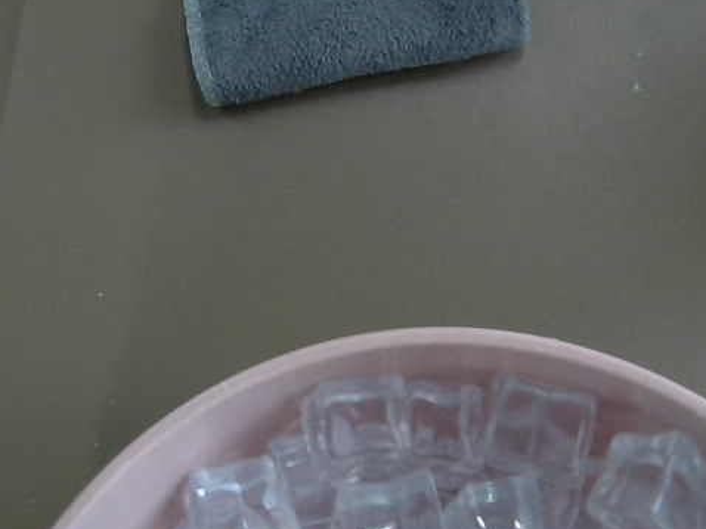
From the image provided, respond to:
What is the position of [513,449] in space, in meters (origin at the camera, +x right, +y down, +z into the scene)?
(0.039, 0.045, 0.163)

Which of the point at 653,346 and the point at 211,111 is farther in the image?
the point at 211,111

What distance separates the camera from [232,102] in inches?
10.27

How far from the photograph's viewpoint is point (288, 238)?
25.4cm

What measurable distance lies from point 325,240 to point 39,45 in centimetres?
14.3

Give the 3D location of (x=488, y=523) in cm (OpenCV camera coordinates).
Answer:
(3.3, 6.4, 16.6)

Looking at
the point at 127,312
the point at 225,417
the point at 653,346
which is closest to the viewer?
the point at 225,417

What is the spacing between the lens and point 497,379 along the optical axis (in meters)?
0.16

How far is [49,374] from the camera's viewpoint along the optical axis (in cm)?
25.3

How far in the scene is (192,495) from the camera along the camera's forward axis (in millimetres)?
173

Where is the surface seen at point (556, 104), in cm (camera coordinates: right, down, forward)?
(7.5, -5.9, 25.3)

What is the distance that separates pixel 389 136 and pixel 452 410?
123 millimetres

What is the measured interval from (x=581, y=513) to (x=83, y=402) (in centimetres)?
17.8

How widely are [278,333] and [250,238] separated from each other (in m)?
0.04

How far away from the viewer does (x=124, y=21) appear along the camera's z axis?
278mm

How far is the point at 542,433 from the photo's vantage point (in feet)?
0.52

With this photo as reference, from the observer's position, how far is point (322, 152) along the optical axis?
259 mm

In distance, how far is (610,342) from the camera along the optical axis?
0.23m

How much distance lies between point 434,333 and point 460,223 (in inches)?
4.32

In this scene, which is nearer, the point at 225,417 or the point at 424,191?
the point at 225,417

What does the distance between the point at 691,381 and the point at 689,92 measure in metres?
0.10

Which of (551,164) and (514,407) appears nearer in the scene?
(514,407)

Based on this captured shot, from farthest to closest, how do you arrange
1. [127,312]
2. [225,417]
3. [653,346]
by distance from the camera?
[127,312] → [653,346] → [225,417]
